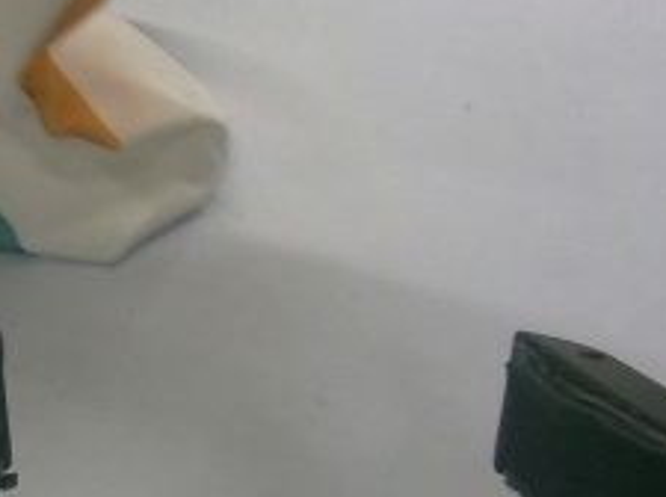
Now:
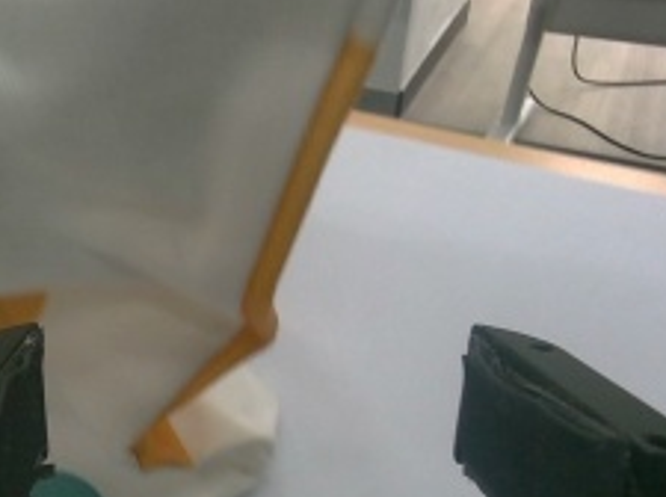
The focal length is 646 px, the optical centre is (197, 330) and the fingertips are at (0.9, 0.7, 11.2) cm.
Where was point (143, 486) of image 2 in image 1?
[59, 197]
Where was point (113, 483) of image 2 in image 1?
[19, 192]
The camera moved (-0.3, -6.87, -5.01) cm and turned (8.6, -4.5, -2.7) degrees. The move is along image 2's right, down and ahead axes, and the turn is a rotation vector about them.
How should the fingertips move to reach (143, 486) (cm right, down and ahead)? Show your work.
In image 1: (59, 197)
Lens distortion: small
With the camera's turn undone = (59, 197) rotated by (-8.6, 4.5, 2.7) degrees = (117, 292)
Shift in y = 292 - 486 = -194 px
Pixels from centre = 292 - 330 = -38 px
Depth = (focal length * move down - pixels from centre * move ahead) / shift = (646 * (-6.87) - (-38) * (-5.01)) / (-194) = (-4438.02 - 190.38) / (-194) = -4628.4 / (-194) = 23.9 cm
Right of the camera = (x - centre x) * depth / focal length = (143 - 197) * 23.9 / 646 = -2.0 cm
Down from the camera = (y - centre y) * depth / focal length = (486 - 330) * 23.9 / 646 = 5.8 cm
Offset = (right, down, depth) - fingertips = (-2.0, 5.8, 23.9) - (0.9, 0.7, 11.2) = (-2.9, 5.1, 12.7) cm
Would closing now pinch that exact spot? no
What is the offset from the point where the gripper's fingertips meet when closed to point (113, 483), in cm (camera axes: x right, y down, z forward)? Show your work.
In image 1: (19, 192)
Lens distortion: small
With the camera's turn undone = (19, 192) rotated by (-8.6, 4.5, 2.7) degrees = (80, 286)
Shift in y = 286 - 483 = -197 px
Pixels from centre = 286 - 330 = -44 px
Depth = (focal length * move down - pixels from centre * move ahead) / shift = (646 * (-6.87) - (-44) * (-5.01)) / (-197) = (-4438.02 - 220.44) / (-197) = -4658.46 / (-197) = 23.6 cm
Right of the camera = (x - centre x) * depth / focal length = (113 - 197) * 23.6 / 646 = -3.1 cm
Down from the camera = (y - centre y) * depth / focal length = (483 - 330) * 23.6 / 646 = 5.6 cm
Offset = (right, down, depth) - fingertips = (-3.1, 5.6, 23.6) - (0.9, 0.7, 11.2) = (-4.0, 4.9, 12.4) cm
Would closing now pinch that exact spot? no
